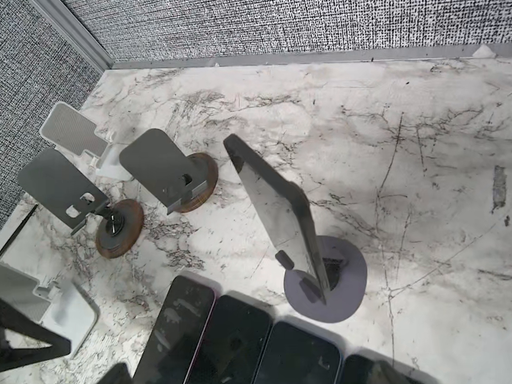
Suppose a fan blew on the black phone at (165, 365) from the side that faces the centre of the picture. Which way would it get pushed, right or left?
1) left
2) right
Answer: 1)
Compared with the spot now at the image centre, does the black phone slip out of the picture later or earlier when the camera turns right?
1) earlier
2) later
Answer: 1)
